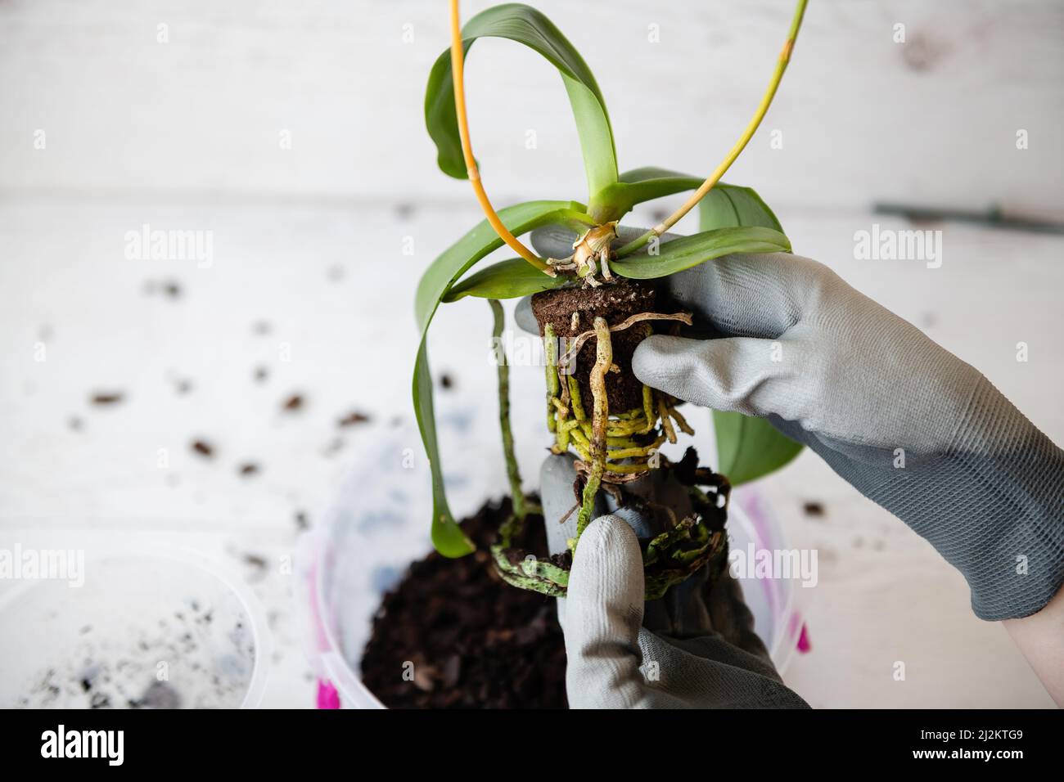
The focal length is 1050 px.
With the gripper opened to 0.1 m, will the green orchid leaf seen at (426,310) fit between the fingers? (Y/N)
Y
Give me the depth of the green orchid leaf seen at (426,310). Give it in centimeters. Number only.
39.0
